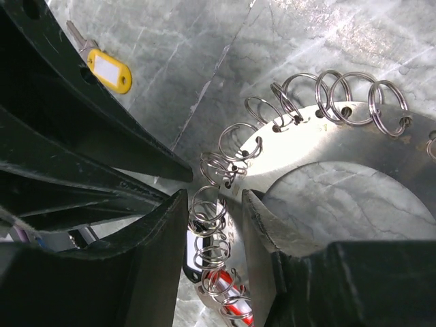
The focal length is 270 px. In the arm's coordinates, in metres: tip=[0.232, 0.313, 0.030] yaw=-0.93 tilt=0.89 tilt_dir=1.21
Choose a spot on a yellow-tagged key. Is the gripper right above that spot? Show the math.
Yellow-tagged key: at (107, 71)
Going straight down, the gripper lands at: (229, 188)
Gap right in the picture: about -0.104 m
Gap up in the picture: about 0.079 m
Picture right, in the arm's axes = (cos(yaw), sin(yaw)) = (cos(-0.93), sin(-0.93)) = (0.598, -0.802)
Picture up, in the arm's axes = (-sin(yaw), cos(yaw)) = (0.802, 0.598)
Move = gap right * picture right + gap up * picture up = -0.104 * (0.598, -0.802) + 0.079 * (0.802, 0.598) = (0.001, 0.131) m
Target = tip + move = (0.232, 0.313) + (0.001, 0.131) = (0.233, 0.444) m
Distance to move = sqrt(0.001^2 + 0.131^2) = 0.131 m
Lined up (within 0.02 m)? 0.131 >= 0.02, so no
